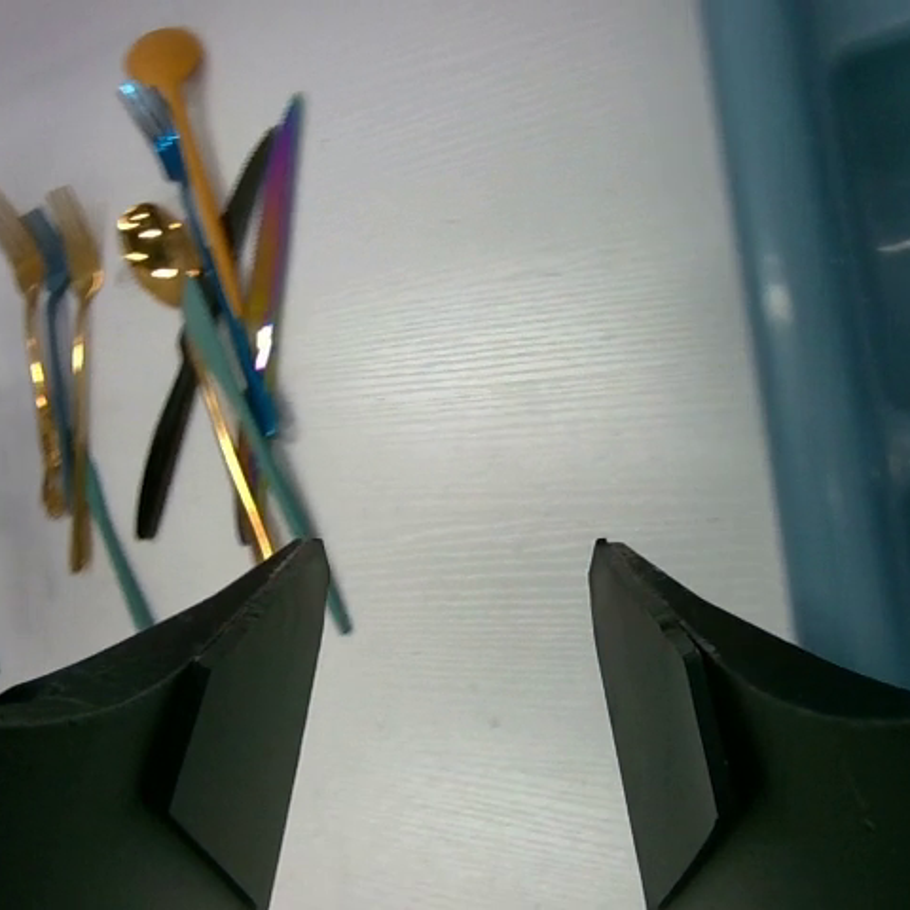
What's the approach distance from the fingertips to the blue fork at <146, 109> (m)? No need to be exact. Approximately 0.31 metres
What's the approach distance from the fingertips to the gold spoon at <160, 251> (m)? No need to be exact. Approximately 0.24 metres
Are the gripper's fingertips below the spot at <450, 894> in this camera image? No
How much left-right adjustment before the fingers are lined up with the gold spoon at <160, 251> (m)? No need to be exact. 0.15 metres to the left
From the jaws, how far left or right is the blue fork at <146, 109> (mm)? 165 millimetres to the left
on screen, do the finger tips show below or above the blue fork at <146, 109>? Below
